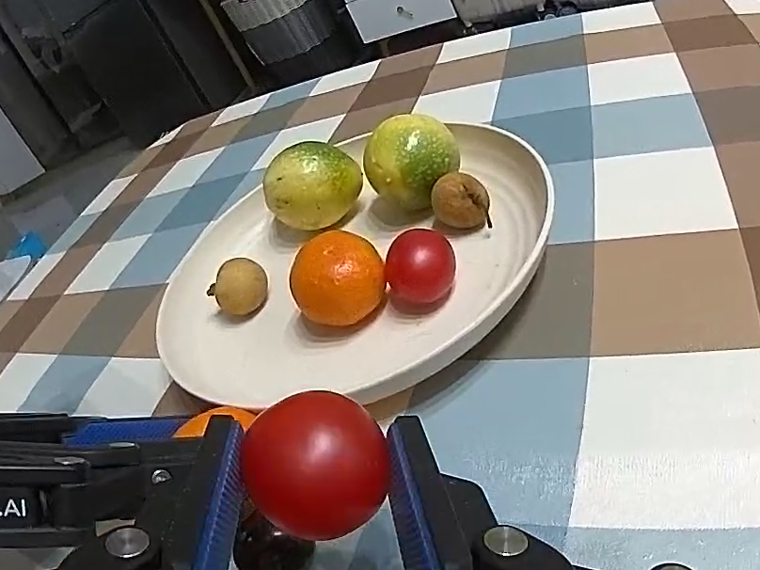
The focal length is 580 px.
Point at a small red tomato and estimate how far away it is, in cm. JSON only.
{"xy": [419, 263], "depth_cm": 22.8}
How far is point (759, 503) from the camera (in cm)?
11.8
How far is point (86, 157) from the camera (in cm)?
313.1
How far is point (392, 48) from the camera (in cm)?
208.1
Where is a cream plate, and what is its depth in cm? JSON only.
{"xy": [267, 356], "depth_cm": 26.2}
